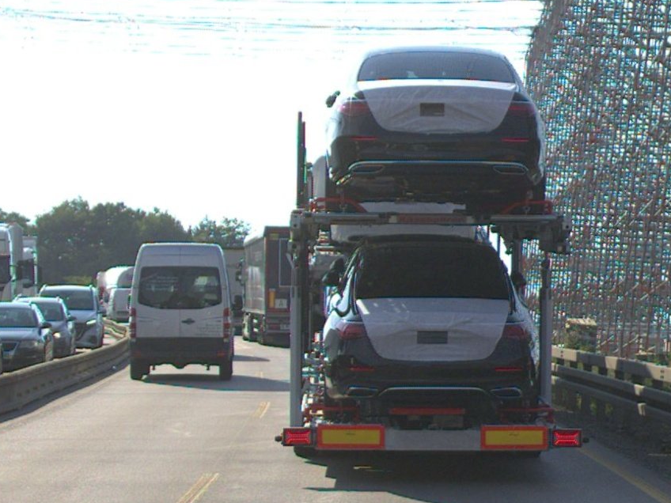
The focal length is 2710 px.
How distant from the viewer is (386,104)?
73.2 ft

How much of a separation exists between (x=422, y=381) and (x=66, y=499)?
10.8 ft

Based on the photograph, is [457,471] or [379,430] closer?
[379,430]

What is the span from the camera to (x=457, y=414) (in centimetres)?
2402

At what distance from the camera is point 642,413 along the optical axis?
33.9 meters

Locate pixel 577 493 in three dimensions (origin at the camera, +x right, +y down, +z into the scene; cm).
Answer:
(195, 194, 2176)

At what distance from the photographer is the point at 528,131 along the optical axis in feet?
72.5

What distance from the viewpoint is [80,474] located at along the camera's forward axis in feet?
77.6

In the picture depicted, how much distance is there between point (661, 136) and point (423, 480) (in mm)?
55820

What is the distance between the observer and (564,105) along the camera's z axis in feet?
74.5

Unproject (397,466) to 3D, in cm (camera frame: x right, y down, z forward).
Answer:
(52, 177, 2247)

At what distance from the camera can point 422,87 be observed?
22363 mm

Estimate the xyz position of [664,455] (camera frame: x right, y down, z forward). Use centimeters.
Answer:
(334, 205, 2736)

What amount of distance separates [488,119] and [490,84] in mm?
292

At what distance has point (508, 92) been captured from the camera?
22.3 meters

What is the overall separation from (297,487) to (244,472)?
6.37 feet

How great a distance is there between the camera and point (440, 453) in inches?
874

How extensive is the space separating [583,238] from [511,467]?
233 centimetres

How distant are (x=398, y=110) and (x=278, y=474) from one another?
3635 millimetres
